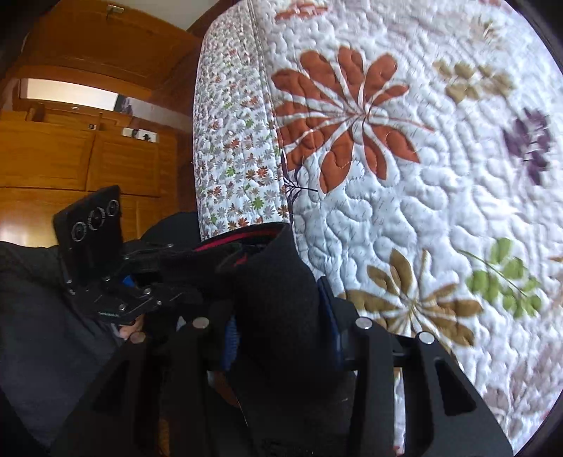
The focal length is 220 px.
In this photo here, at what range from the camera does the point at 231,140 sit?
0.26 meters

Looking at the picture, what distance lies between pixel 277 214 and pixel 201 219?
0.13 meters

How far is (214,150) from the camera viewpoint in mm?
274

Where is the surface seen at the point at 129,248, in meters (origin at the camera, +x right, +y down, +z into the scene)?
(-0.147, 0.016, 0.172)

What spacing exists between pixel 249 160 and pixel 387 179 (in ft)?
0.50

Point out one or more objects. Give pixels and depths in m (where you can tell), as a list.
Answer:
- pants [274,281]
- floral quilt [422,176]: 0.144 m

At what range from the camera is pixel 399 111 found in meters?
0.15

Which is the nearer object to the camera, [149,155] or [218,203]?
[218,203]

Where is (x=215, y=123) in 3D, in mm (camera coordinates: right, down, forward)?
(-96, -156, 276)

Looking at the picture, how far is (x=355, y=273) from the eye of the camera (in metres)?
0.18

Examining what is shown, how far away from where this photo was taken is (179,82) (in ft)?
4.57

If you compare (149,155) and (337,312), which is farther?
(149,155)

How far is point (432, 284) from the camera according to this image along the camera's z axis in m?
0.14

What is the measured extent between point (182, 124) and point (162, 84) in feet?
2.94

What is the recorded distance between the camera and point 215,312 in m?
0.09

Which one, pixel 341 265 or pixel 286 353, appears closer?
pixel 286 353

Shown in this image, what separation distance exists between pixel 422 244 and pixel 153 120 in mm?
2247

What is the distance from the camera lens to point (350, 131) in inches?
6.91
